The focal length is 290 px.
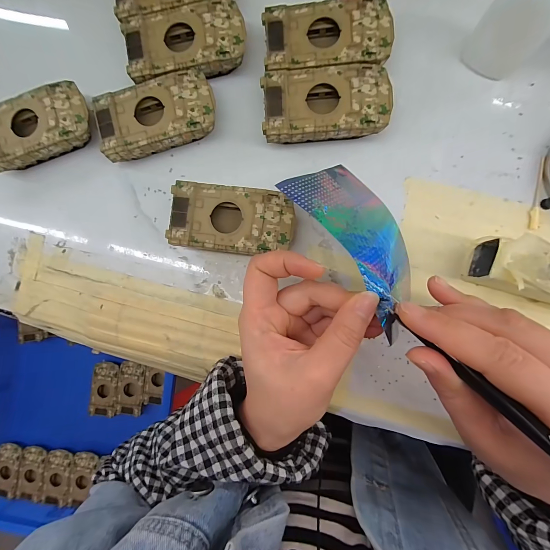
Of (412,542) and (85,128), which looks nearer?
(412,542)

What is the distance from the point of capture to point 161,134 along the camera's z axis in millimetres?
229

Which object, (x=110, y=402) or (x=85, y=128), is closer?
(x=85, y=128)

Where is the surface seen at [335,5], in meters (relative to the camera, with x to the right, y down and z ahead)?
(0.045, -0.206, 0.230)

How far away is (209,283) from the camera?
245 millimetres

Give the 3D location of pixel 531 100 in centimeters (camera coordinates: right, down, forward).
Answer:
(20.3, -13.8, 24.4)

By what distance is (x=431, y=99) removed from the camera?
0.247 metres

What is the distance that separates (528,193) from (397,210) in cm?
10.0

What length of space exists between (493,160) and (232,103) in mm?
220

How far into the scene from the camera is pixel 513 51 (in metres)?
0.222

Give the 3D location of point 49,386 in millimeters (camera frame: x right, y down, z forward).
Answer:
(-485, 240, 584)

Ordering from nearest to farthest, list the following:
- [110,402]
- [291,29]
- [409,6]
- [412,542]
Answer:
[412,542] → [291,29] → [409,6] → [110,402]

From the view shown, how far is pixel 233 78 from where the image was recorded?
0.835 ft

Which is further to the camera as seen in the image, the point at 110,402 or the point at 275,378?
the point at 110,402

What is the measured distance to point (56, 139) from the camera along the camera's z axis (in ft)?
0.766

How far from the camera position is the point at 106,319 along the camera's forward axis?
0.781ft

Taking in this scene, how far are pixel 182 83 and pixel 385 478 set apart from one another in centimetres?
37.8

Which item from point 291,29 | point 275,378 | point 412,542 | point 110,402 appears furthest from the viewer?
point 110,402

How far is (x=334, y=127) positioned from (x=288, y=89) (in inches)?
1.82

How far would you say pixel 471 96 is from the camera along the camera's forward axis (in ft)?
0.802

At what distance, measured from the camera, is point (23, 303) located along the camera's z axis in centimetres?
24.8

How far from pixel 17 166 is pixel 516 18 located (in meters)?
0.398

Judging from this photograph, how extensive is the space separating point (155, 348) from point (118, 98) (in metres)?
0.206
